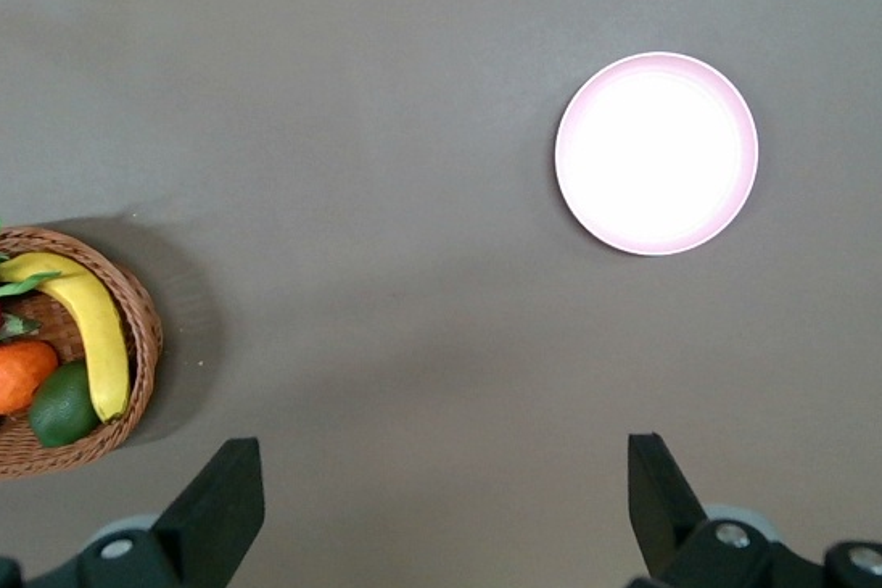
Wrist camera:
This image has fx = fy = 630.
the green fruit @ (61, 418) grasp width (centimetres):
6
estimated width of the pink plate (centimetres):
20
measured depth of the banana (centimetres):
60
